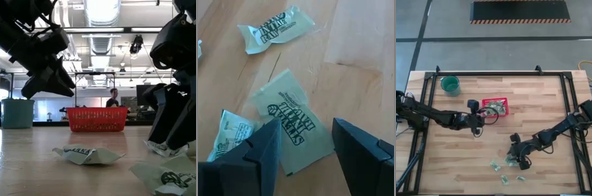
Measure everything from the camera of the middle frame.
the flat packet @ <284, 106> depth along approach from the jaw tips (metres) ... 0.009
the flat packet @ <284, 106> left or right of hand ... left
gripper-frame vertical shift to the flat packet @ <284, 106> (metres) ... up: 0.010
